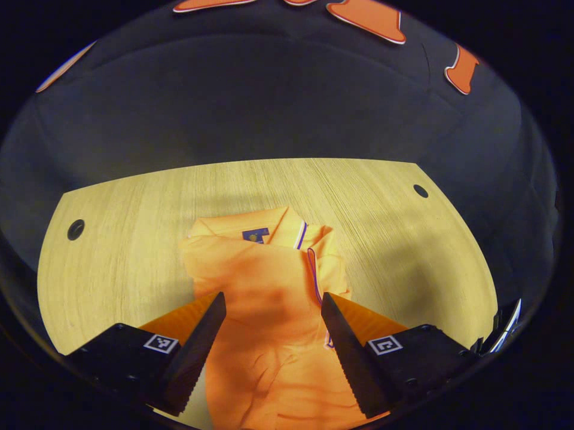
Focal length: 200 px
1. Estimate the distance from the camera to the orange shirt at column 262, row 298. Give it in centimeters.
22.2 cm
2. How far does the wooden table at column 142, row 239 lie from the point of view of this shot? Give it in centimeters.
25.3 cm
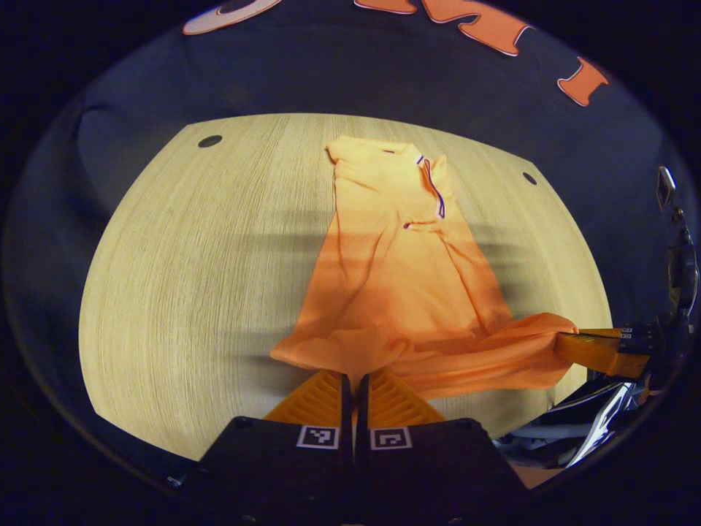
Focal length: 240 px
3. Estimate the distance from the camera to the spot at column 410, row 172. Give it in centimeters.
38.5 cm
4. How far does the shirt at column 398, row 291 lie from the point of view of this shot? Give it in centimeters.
25.3 cm
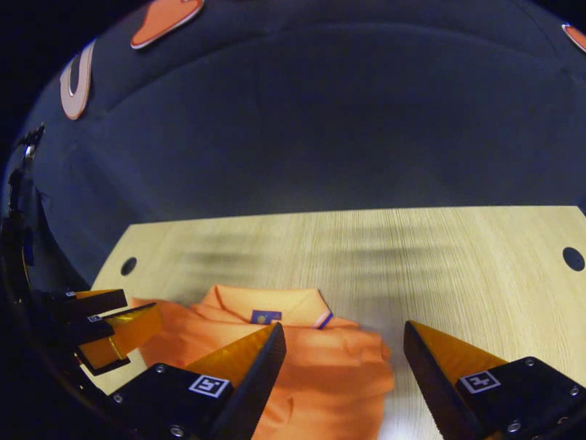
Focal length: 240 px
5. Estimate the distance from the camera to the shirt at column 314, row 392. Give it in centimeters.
16.5 cm
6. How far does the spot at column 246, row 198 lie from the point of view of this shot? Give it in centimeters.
38.0 cm
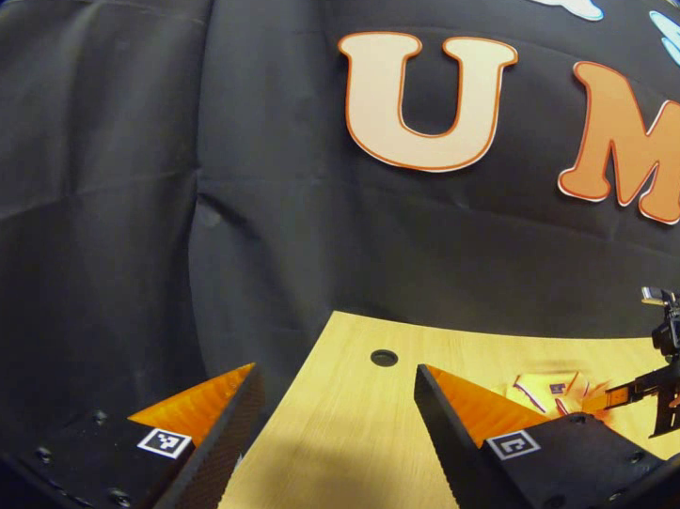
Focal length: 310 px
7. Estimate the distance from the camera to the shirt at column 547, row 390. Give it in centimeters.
41.9 cm
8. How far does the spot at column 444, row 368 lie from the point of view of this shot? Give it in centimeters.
52.4 cm
